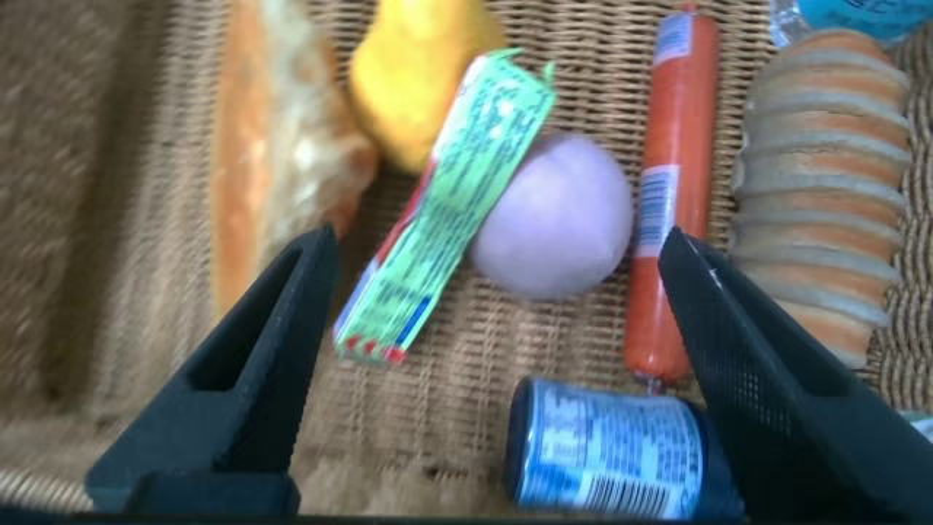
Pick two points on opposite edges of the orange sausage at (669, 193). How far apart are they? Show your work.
Actual span ≈ 2.8 cm
Opposite edges: (642, 191), (709, 198)
Span in pixels = √((709 - 642)² + (198 - 191)²) = 67 px
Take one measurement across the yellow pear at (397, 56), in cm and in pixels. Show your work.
Actual span ≈ 4.0 cm
Opposite edges: (366, 35), (455, 94)
Span in pixels = √((455 - 366)² + (94 - 35)²) = 107 px
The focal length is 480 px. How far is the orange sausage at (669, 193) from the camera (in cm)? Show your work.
Depth = focal length · actual span / span in pixels = 480 · 2.8 / 67 = 20.1 cm
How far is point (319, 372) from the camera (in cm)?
21.9
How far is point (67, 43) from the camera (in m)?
0.208
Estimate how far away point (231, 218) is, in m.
0.183
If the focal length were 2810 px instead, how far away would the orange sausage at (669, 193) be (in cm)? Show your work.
Depth = focal length · actual span / span in pixels = 2810 · 2.8 / 67 = 117.4 cm
